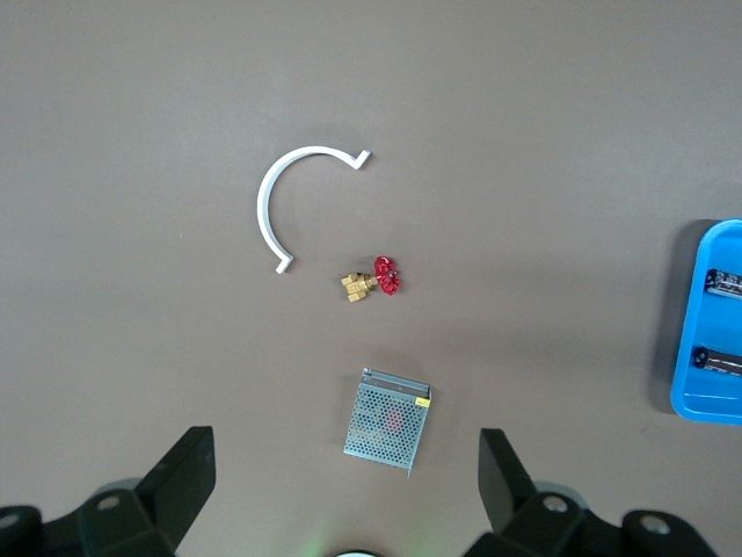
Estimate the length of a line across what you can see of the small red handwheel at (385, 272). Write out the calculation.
True size ≈ 5.1 cm
Edges: (381, 257), (393, 294)
Apparent size = √((393 - 381)² + (294 - 257)²) = 39 px
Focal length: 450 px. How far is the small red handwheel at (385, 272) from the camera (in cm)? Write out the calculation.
Distance = focal length · true size / apparent size = 450 · 5.1 / 39 = 58.8 cm
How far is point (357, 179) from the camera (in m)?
0.597
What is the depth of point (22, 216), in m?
0.648
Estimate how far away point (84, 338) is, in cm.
67.5
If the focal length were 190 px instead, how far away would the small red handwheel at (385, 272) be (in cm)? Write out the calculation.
Distance = focal length · true size / apparent size = 190 · 5.1 / 39 = 24.8 cm
